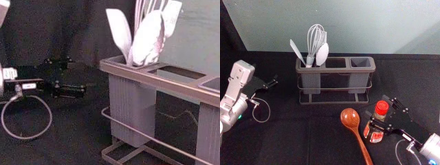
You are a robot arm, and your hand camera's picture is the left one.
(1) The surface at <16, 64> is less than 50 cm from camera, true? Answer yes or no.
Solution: No
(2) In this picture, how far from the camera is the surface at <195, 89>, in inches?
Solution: 10.8 in
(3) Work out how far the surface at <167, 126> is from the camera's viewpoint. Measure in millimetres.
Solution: 533 mm
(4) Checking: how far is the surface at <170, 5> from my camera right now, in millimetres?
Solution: 347 mm
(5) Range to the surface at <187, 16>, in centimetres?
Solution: 92.0 cm
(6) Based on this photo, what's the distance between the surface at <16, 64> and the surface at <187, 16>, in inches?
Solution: 23.5 in
